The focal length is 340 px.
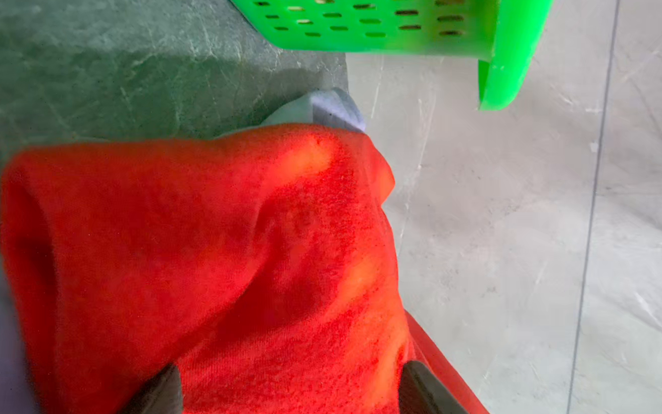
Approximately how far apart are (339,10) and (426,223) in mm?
267

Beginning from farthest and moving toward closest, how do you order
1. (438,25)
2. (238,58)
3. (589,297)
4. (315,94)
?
(589,297) → (315,94) → (238,58) → (438,25)

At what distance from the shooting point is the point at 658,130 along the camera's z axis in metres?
0.27

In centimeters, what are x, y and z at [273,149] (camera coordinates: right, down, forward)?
(-1.9, -1.7, 10.8)

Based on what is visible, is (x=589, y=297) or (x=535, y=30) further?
(x=589, y=297)

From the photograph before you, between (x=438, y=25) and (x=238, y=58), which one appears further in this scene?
(x=238, y=58)

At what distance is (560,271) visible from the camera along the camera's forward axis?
13.15 inches

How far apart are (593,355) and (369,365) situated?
32.6 centimetres

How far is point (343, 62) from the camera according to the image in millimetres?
258

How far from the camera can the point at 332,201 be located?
133 mm

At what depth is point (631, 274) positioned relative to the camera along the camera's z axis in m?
0.32

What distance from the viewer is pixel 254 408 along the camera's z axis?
0.321 feet

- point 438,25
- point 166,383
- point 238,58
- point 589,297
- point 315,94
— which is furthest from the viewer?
point 589,297

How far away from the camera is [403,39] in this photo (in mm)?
125

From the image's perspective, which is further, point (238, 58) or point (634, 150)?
point (634, 150)

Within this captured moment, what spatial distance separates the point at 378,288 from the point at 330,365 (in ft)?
0.11

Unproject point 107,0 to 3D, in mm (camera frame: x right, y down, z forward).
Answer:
(-60, -52, 82)

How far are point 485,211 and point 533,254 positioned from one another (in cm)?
5.6

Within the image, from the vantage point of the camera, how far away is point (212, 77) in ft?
0.40

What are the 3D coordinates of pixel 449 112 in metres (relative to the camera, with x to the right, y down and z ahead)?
(0.101, -0.077, 0.307)

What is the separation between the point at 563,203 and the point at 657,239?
0.07 metres

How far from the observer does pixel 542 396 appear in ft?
1.27

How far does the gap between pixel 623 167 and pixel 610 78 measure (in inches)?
2.58
